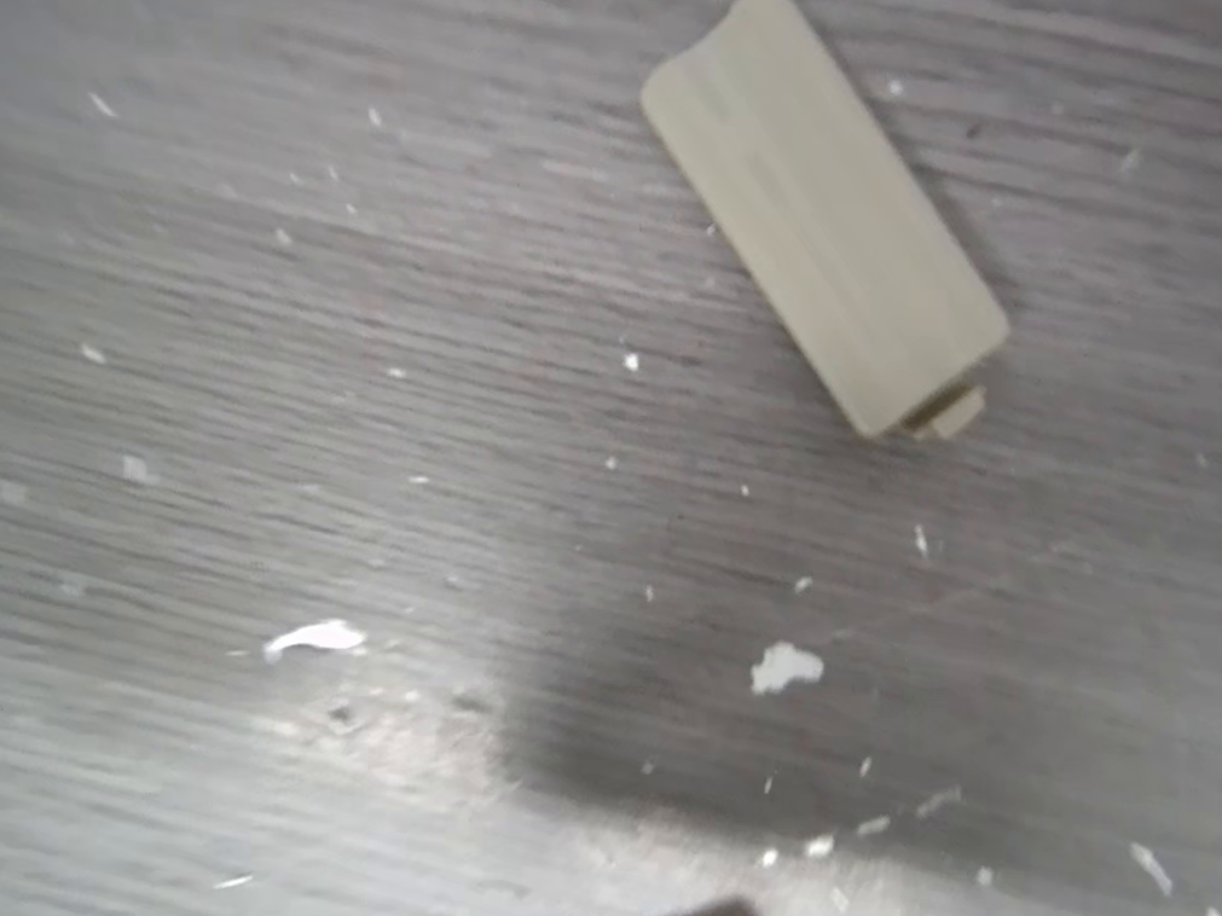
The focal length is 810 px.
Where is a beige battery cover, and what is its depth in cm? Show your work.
Pixel: (832, 226)
Opposite edges: (706, 37), (965, 423)
Apparent span = √((965 - 706)² + (423 - 37)²) = 465 px
Actual span ≈ 6.1 cm
Depth = focal length · actual span / apparent span = 810 · 6.1 / 465 = 10.6 cm
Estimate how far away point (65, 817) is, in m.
0.140
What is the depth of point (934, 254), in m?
0.109
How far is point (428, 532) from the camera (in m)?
0.127
